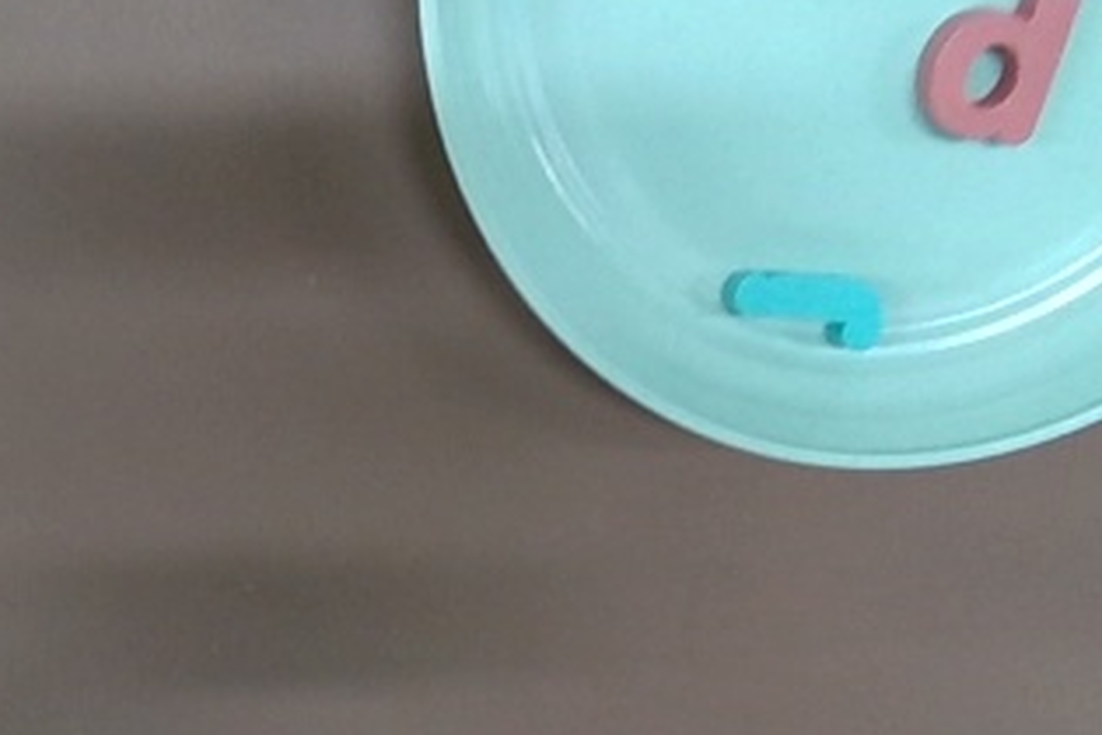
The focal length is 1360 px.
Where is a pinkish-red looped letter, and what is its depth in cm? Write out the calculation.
Pixel: (1002, 61)
Edge pixels: (936, 32), (1055, 72)
Size in pixels = sqrt((1055 - 936)^2 + (72 - 32)^2) = 126 px
Actual size: about 2.6 cm
Distance from the camera = focal length * actual size / size in pixels = 1360 * 2.6 / 126 = 28.1 cm
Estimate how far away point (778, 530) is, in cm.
31.6
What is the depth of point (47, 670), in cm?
32.5
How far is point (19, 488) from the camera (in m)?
0.302
